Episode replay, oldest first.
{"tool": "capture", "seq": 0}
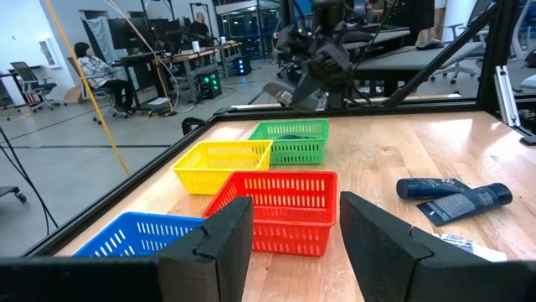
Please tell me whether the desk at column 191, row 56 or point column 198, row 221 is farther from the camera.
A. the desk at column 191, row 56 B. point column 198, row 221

A.

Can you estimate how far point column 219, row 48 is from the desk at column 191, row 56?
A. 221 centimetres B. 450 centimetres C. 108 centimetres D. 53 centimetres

D.

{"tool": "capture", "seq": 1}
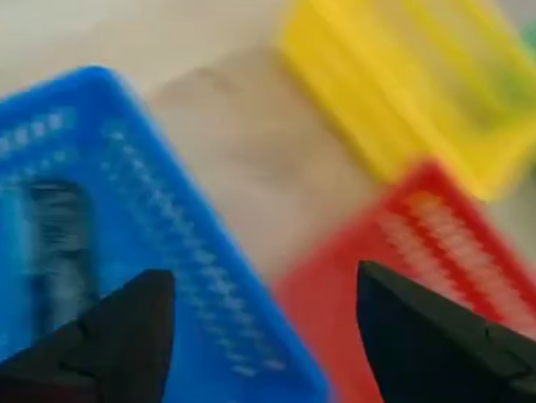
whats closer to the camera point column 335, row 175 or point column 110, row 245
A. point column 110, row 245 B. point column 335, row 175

A.

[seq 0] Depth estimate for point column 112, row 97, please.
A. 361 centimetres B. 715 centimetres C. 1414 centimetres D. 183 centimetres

A.

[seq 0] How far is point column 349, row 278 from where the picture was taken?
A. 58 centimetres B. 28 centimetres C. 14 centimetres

B.

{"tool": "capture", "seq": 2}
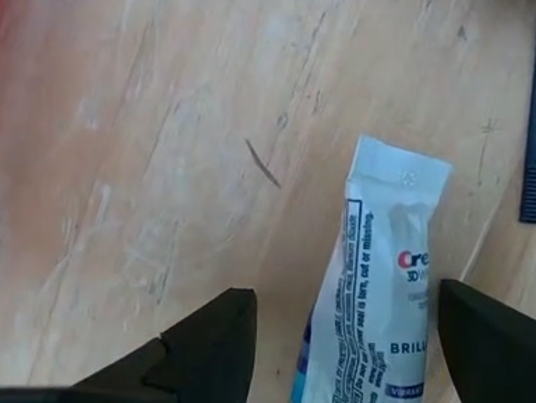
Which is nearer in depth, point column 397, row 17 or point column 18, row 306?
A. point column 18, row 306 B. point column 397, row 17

B.

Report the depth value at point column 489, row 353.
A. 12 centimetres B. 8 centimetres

B.

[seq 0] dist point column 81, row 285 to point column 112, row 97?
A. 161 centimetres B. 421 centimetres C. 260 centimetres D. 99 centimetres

B.

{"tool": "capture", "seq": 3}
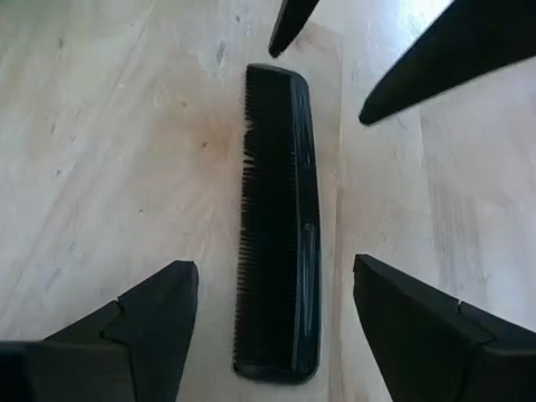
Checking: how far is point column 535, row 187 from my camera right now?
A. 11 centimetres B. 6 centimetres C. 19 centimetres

C.

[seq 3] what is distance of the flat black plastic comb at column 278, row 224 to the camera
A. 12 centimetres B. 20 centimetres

A.

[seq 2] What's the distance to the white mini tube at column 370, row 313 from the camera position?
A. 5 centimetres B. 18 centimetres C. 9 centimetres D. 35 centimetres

C.

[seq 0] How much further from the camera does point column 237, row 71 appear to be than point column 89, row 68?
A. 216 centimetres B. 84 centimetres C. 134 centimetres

B.

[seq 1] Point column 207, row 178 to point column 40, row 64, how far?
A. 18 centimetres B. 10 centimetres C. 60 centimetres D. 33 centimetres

B.

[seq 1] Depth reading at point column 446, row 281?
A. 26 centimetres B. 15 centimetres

A.

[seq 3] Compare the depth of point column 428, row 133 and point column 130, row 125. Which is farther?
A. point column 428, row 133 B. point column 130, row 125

A.

